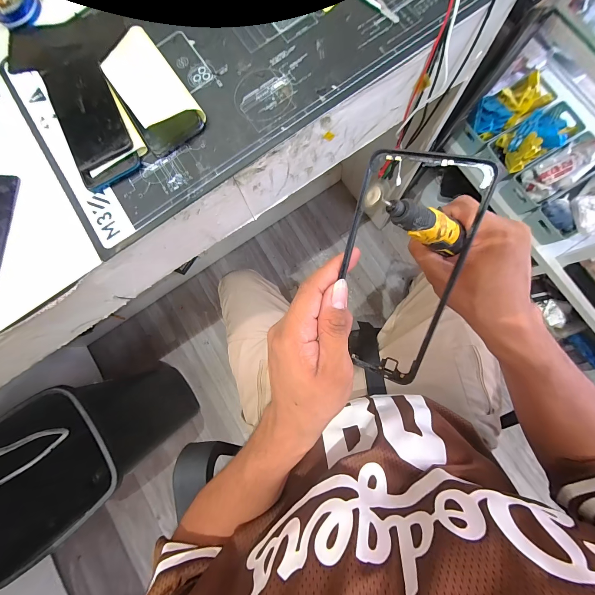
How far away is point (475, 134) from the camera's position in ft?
2.31

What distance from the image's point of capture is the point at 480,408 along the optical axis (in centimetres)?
40.8

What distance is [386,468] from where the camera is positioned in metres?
0.26

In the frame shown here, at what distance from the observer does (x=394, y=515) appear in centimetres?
21.3

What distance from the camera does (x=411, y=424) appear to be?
306 mm

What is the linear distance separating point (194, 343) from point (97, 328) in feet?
1.16

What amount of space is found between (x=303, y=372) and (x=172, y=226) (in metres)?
0.26

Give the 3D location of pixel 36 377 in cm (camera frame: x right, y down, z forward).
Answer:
(-77.8, 23.7, 78.5)

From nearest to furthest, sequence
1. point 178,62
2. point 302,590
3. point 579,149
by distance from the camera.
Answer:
point 302,590 < point 178,62 < point 579,149

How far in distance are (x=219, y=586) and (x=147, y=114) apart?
44.5cm

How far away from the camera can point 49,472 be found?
64.5cm

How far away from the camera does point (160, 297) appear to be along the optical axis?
1.12 m

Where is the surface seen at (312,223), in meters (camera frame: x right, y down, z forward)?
(0.062, -0.304, 1.087)

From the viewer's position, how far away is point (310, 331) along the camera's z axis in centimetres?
19.3

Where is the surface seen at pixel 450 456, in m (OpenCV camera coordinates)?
(0.165, 0.172, 0.285)

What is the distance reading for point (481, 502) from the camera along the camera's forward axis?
202 millimetres

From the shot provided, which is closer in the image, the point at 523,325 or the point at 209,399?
the point at 523,325

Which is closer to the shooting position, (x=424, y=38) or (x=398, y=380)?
(x=398, y=380)

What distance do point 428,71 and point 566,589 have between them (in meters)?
0.50

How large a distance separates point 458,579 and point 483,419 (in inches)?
12.48

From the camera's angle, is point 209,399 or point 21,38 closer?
point 21,38

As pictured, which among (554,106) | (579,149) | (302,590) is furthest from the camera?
(554,106)

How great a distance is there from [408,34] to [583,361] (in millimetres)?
1126
